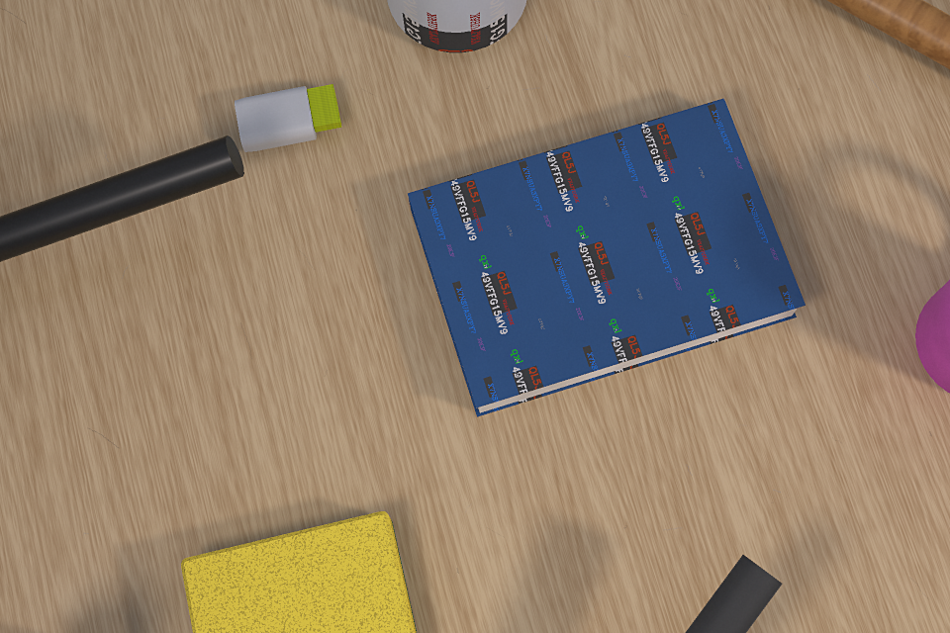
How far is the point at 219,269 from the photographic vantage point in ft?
2.483

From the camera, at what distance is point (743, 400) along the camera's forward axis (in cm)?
73.2

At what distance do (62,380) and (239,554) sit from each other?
14.3cm

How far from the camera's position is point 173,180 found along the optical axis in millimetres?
698

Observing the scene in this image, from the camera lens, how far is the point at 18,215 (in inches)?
27.98

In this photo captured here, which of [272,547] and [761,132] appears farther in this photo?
[761,132]

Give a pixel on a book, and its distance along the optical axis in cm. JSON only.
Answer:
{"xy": [603, 256], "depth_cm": 72.9}

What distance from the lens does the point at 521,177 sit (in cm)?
74.2

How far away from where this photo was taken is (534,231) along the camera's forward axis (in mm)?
734

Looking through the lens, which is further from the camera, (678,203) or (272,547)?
(678,203)

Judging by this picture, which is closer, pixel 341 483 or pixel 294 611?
pixel 294 611

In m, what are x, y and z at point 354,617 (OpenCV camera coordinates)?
(-0.058, 0.146, 0.679)

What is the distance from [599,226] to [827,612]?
0.228 metres

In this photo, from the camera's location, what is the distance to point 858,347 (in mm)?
739

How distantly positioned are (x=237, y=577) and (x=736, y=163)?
0.335 metres

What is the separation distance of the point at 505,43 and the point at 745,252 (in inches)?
7.24

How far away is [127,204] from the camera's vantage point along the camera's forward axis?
0.703 m

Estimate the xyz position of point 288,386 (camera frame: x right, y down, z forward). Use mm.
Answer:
(-99, 37, 739)
